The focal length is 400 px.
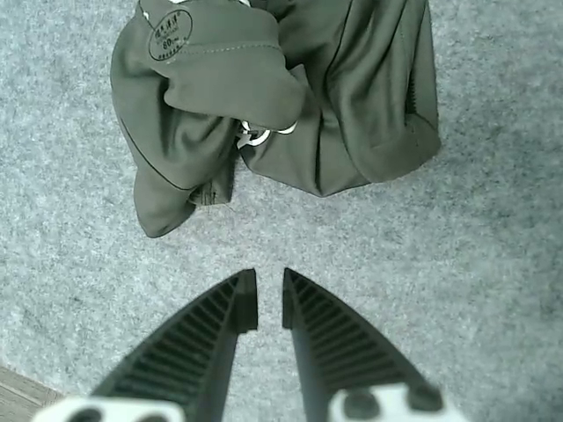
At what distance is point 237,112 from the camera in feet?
0.54

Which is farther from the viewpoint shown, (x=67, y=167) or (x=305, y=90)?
(x=67, y=167)

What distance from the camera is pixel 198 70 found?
6.59 inches

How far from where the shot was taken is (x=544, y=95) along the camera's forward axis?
0.650 ft

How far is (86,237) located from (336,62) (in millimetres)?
173

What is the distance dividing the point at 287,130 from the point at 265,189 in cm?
4.8

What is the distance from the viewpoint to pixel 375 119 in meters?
0.19

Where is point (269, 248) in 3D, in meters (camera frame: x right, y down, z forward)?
(-0.002, 0.023, 0.224)

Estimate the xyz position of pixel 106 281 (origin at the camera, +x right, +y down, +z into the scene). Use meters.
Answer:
(-0.100, 0.044, 0.239)

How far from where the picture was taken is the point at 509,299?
0.706 feet

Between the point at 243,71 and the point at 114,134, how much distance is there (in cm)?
10.2

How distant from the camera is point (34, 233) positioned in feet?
0.80

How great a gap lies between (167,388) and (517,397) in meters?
0.22

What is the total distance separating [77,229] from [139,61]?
0.11m

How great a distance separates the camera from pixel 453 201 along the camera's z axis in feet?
0.69

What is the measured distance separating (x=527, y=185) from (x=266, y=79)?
0.14 metres

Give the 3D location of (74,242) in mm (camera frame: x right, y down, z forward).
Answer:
(-119, 21, 240)

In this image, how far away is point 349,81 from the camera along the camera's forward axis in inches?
7.63

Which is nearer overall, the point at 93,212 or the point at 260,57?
the point at 260,57

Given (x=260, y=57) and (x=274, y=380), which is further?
(x=274, y=380)

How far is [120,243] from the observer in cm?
23.6
